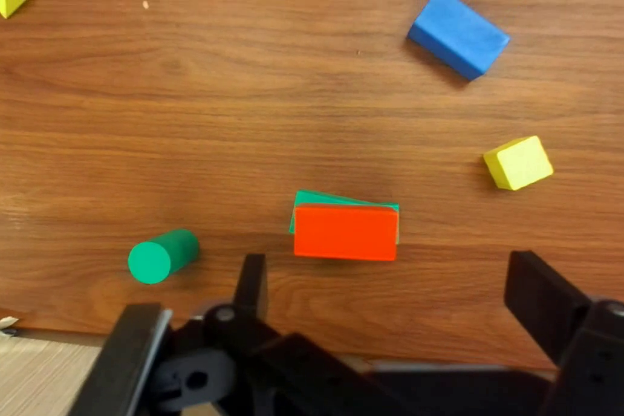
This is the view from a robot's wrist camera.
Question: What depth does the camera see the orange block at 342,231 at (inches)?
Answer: 11 in from the camera.

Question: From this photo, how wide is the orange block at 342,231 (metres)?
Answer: Maybe 0.03 m.

